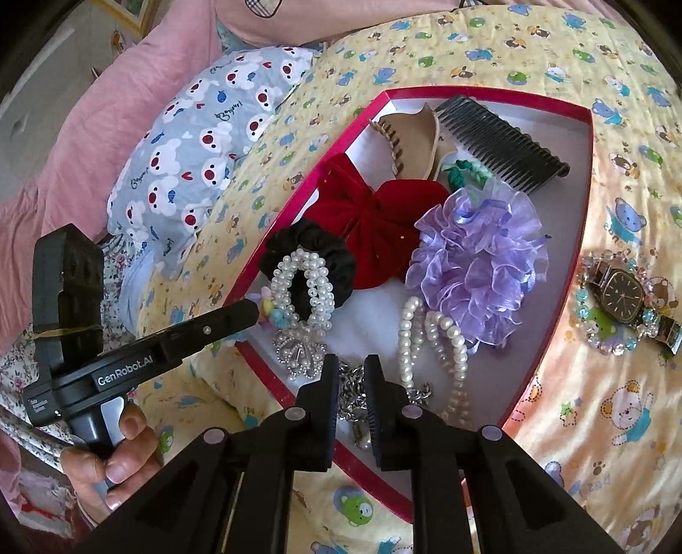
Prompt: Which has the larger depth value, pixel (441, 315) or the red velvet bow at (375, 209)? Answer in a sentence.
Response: Measured from the camera, the farther of pixel (441, 315) and the red velvet bow at (375, 209) is the red velvet bow at (375, 209).

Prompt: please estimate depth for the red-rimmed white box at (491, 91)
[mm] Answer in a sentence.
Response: The distance from the camera to the red-rimmed white box at (491, 91) comes out to 161 millimetres.

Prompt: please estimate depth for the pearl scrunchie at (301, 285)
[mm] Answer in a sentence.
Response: From the lens, the pearl scrunchie at (301, 285) is about 180 millimetres away.

